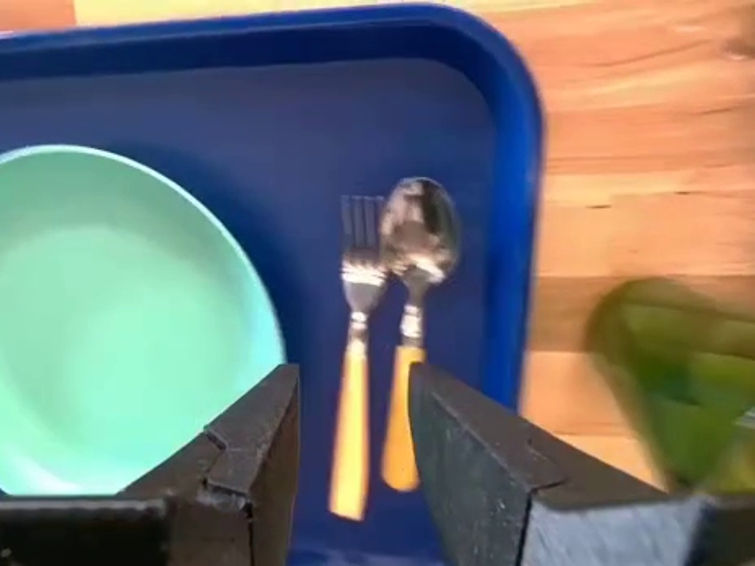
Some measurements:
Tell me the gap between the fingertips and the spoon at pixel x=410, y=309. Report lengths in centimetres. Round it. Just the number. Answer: 21
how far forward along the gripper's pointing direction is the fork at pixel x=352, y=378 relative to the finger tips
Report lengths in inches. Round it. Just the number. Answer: 7
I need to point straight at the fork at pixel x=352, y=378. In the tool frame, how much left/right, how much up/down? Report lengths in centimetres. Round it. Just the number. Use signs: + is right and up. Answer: 2, -10
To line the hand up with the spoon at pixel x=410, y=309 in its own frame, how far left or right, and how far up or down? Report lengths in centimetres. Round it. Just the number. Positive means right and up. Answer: 5, -6
